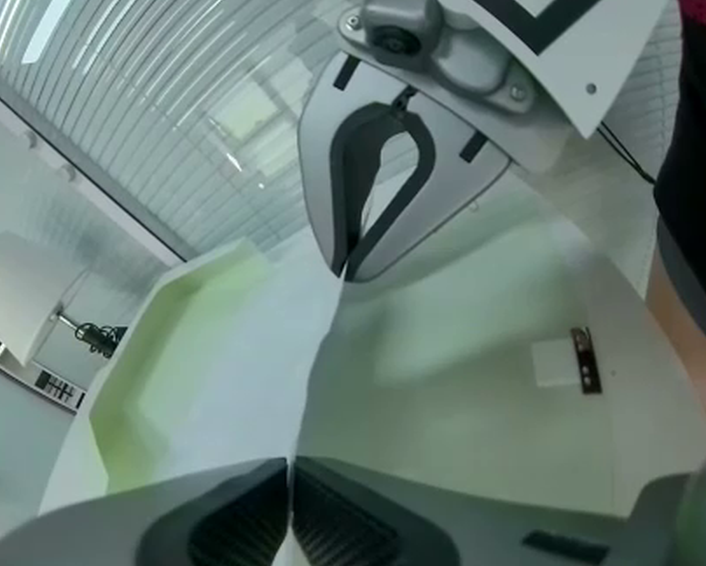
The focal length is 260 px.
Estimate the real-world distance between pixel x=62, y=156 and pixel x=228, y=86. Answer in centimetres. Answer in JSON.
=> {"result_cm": 29.5}
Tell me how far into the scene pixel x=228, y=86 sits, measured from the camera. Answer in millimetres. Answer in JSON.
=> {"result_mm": 289}
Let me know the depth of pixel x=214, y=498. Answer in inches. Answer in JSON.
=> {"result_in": 2.1}
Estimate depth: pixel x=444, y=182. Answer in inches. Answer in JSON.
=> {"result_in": 4.7}
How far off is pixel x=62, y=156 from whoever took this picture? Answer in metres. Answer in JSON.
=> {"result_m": 0.250}
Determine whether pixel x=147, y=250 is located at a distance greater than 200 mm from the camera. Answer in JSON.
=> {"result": true}
